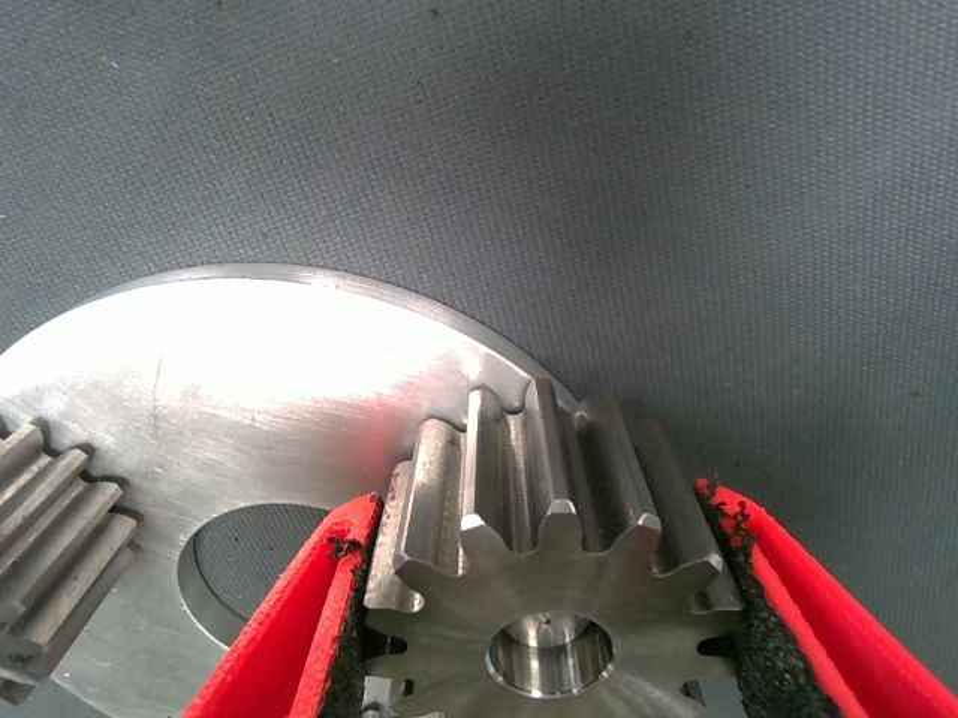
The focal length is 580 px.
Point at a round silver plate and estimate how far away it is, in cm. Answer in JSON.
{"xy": [241, 385], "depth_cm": 8.8}
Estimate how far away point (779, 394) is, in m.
0.097
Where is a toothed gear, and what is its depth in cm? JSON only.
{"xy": [550, 579], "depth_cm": 6.8}
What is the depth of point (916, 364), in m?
0.094
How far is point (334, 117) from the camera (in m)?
0.075
